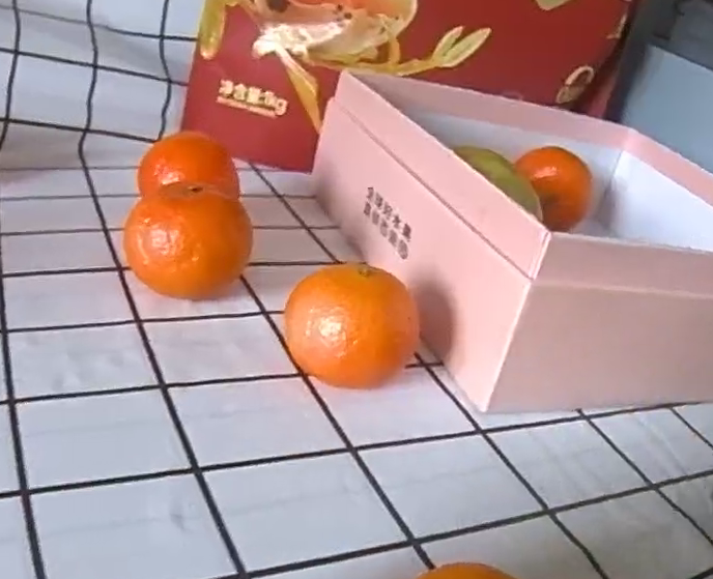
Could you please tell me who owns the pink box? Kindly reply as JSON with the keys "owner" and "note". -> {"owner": null, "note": "The photo can't show who owns the pink box."}
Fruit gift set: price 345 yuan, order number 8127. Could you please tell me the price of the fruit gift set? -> 345 yuan
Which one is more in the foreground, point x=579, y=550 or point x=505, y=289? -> Point x=579, y=550
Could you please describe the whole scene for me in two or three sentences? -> A white cloth with black grid lines covers the surface, and several orange citrus fruits are resting on it. An open pink box on the right holds another orange fruit and a greenish one. Behind it stands a red package with a fruit picture and gold lettering.
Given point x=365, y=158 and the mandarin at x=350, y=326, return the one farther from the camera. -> Point x=365, y=158
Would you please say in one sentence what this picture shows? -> Several orange citrus fruits sit on a white cloth with a black grid pattern, around and inside an open pink box.
